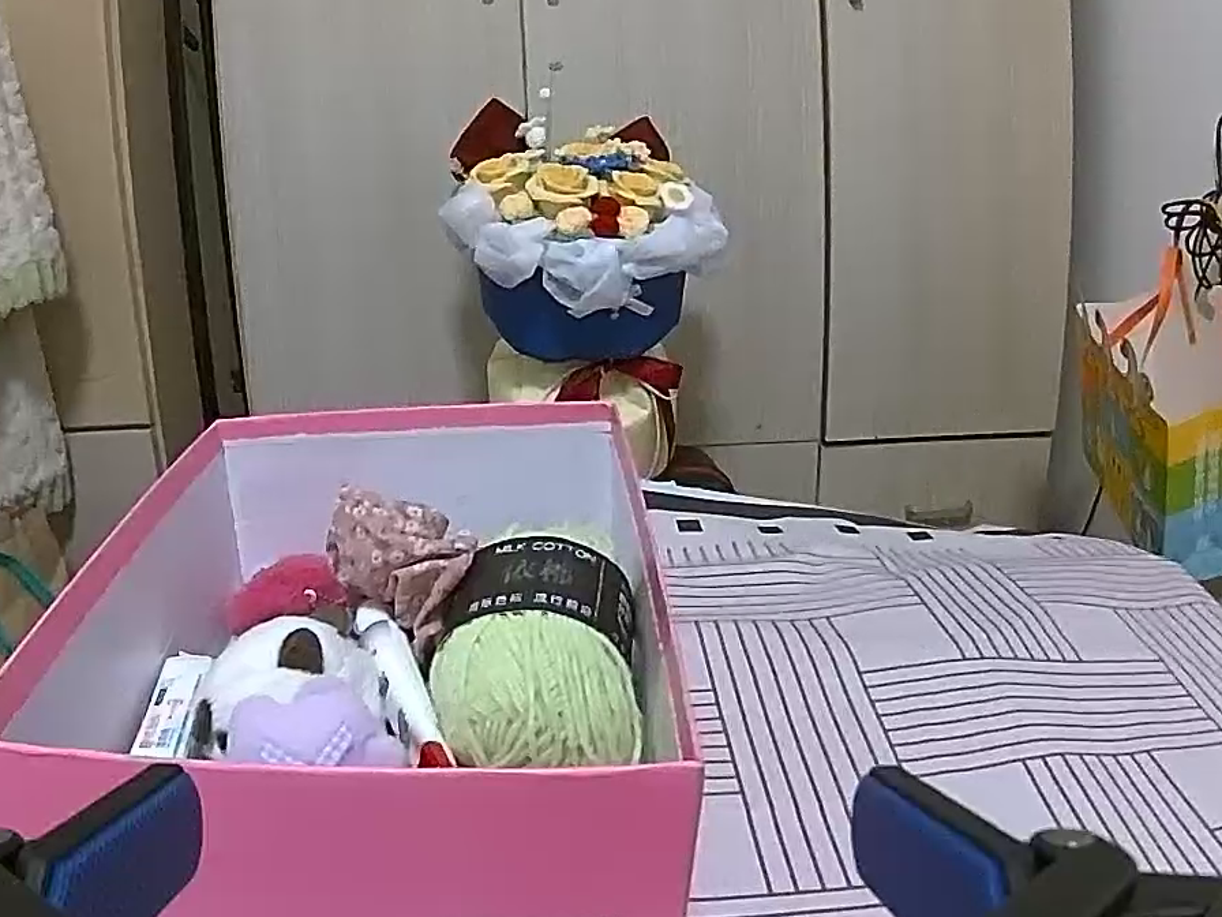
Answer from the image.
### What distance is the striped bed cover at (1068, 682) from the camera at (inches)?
18.0

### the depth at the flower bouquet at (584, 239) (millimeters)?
887

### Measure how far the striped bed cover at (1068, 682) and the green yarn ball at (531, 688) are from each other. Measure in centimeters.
29.4

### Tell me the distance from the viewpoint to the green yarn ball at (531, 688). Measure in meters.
0.355

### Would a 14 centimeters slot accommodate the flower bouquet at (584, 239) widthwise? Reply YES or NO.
NO

